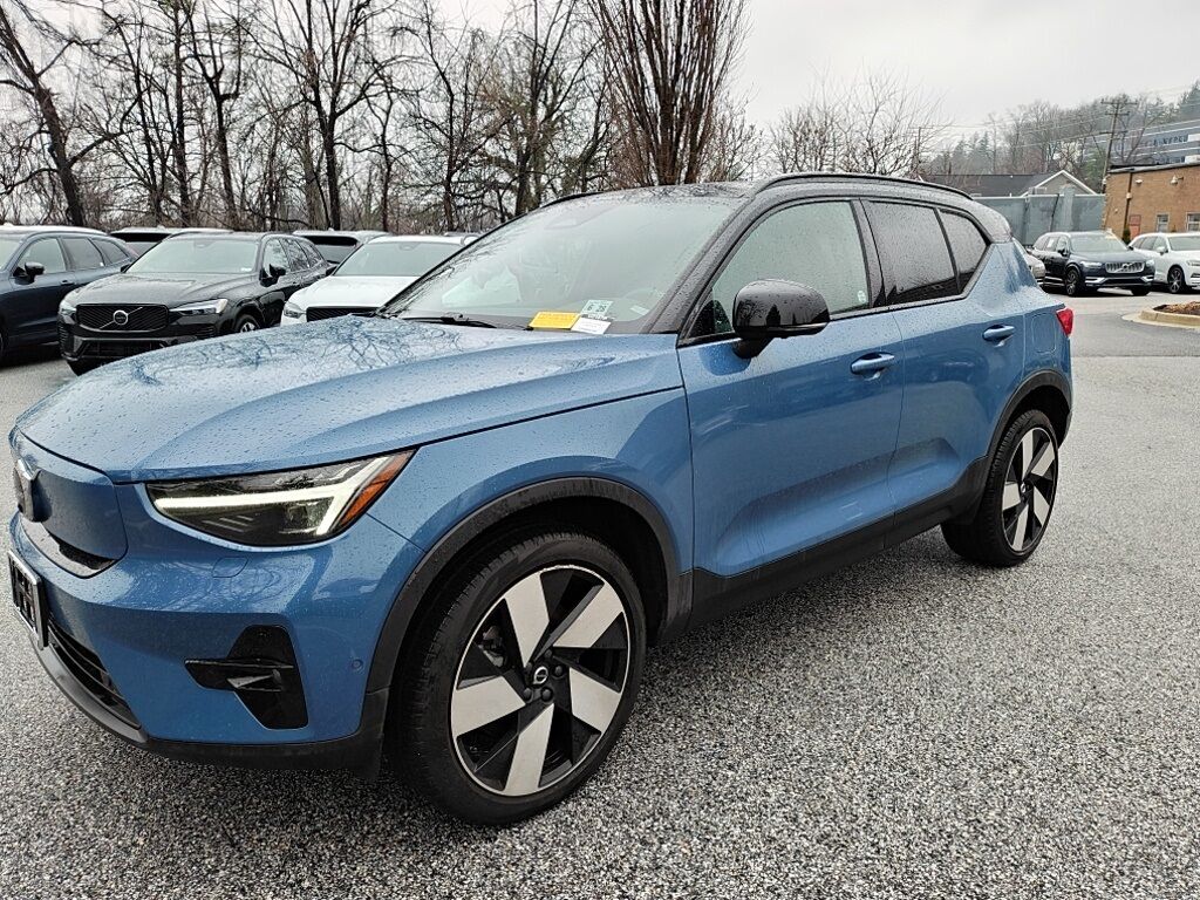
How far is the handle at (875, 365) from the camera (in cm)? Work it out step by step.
Edge pixels: (850, 370), (895, 358)
True size ≈ 14.8 cm
Size in the image = √((895 - 850)² + (370 - 358)²) = 47 px
Focal length ≈ 870 px
Depth = focal length · true size / size in the image = 870 · 14.8 / 47 = 274.0 cm
